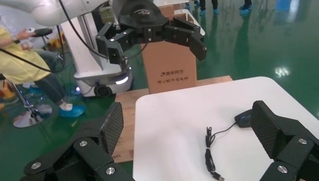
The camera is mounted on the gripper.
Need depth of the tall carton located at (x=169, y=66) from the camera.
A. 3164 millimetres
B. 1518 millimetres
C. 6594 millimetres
B
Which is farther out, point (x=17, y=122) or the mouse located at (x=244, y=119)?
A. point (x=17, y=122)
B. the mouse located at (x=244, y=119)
A
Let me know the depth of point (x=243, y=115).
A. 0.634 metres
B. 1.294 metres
A
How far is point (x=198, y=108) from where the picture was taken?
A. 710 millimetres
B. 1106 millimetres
A
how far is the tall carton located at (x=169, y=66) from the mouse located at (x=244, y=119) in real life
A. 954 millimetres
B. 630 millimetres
A
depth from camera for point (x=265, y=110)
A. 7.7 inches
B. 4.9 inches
B
